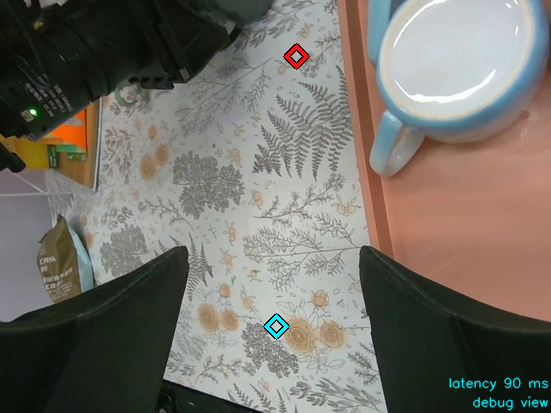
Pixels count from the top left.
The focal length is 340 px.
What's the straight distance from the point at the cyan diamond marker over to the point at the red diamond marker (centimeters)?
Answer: 29.8 cm
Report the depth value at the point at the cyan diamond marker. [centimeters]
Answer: Its depth is about 39.5 cm.
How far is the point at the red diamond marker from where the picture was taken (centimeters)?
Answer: Looks like 34.4 cm.
